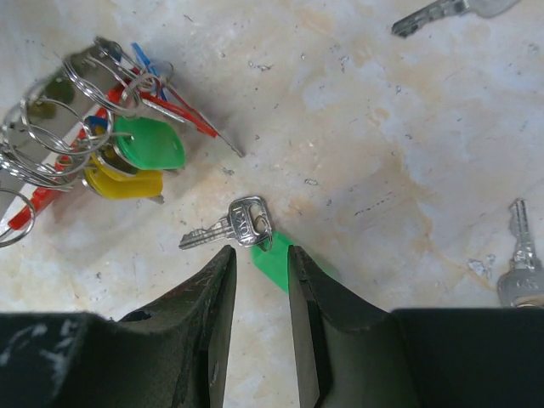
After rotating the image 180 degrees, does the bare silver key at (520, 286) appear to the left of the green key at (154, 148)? yes
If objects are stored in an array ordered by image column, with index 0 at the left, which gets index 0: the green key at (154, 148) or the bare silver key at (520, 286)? the green key
